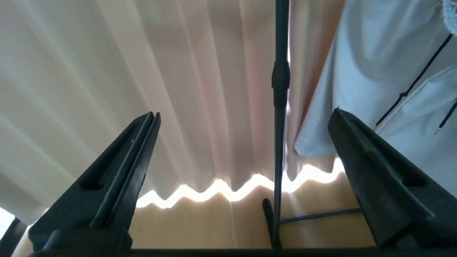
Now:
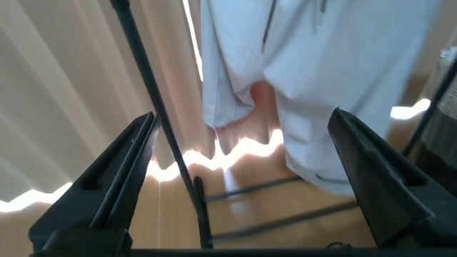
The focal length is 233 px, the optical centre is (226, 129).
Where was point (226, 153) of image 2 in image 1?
[291, 179]
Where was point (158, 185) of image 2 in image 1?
[230, 205]
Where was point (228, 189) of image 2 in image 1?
[295, 213]
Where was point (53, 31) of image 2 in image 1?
[176, 87]
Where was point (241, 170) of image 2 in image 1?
[306, 197]
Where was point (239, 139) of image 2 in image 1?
[306, 168]
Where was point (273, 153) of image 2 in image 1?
[335, 181]
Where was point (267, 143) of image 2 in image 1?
[330, 171]
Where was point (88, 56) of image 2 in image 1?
[197, 104]
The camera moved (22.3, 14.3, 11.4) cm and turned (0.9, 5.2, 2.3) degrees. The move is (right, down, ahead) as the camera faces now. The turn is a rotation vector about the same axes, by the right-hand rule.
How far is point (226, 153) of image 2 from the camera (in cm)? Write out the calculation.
Match in image 1: (291, 179)
Lens distortion: small
Without the rotation = (291, 179) rotated by (-0.9, -5.2, -2.3) degrees = (271, 180)
Shift in x = 271 - 226 = 45 px
Pixels from centre = 271 - 226 = 45 px
Depth = (focal length * move right - pixels from centre * move ahead) / shift = (233 * 22.3 - 45 * 11.4) / 45 = (5195.9 - 513) / 45 = 4682.9 / 45 = 104.1 cm
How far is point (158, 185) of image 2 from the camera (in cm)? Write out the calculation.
Match in image 1: (230, 205)
Lens distortion: small
Without the rotation = (230, 205) rotated by (-0.9, -5.2, -2.3) degrees = (212, 209)
Shift in x = 212 - 158 = 54 px
Pixels from centre = 212 - 226 = -14 px
Depth = (focal length * move right - pixels from centre * move ahead) / shift = (233 * 22.3 - (-14) * 11.4) / 54 = (5195.9 - (-159.6)) / 54 = 5355.5 / 54 = 99.2 cm
